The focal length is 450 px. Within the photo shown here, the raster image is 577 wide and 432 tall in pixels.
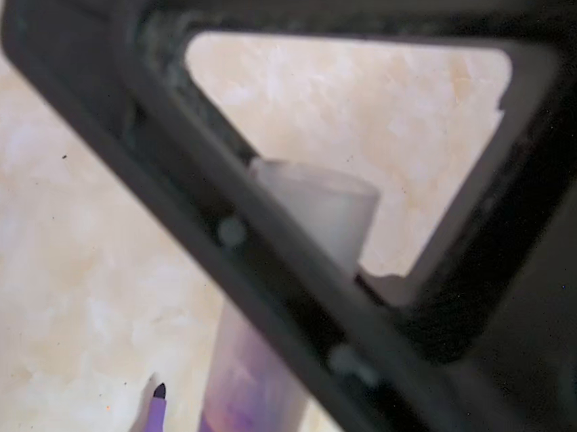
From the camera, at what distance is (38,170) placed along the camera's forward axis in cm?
22.2

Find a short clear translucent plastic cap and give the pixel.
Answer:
[248, 364]

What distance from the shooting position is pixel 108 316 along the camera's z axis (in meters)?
0.212

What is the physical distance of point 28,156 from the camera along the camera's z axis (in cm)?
22.2

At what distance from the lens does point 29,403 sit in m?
0.178

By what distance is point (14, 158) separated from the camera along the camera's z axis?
0.713 ft

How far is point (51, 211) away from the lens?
0.712 feet

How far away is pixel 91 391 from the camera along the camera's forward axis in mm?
194
